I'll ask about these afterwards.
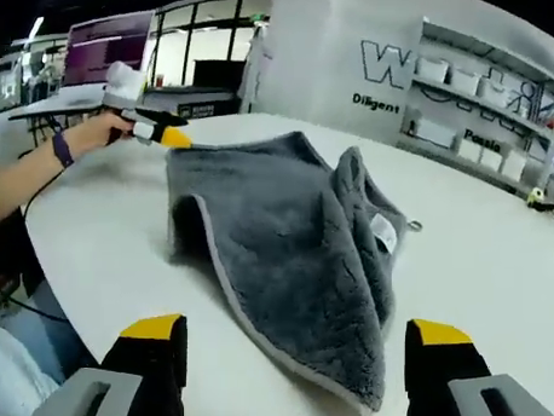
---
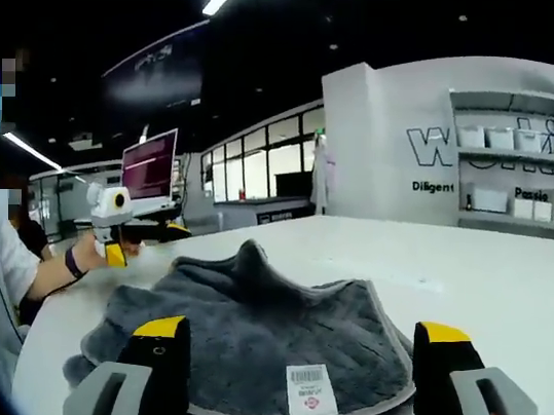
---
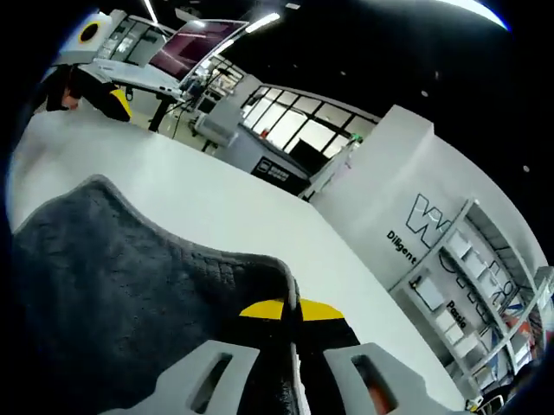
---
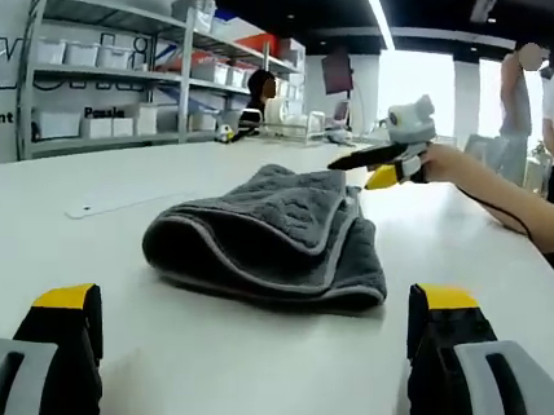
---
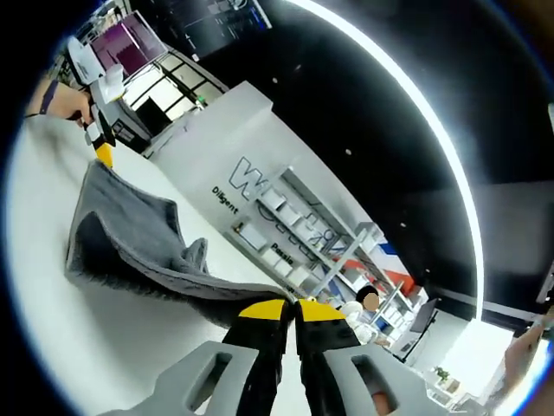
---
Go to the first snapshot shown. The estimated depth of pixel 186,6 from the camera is 3.545 metres.
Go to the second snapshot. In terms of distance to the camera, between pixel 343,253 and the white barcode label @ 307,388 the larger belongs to pixel 343,253.
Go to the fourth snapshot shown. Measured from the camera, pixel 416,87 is 5.145 metres away.
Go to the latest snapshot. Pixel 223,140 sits 2.576 metres from the camera.
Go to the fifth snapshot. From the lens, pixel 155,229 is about 0.365 metres away.
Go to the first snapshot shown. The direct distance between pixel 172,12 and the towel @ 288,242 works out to 5.729 metres.
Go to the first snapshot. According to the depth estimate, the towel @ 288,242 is 0.268 metres from the camera.
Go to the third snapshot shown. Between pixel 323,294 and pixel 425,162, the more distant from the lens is pixel 425,162.
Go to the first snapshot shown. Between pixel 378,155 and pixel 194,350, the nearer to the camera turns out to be pixel 194,350.
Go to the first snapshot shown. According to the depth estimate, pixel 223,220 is 0.278 metres from the camera.
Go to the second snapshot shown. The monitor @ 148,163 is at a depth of 0.680 metres.
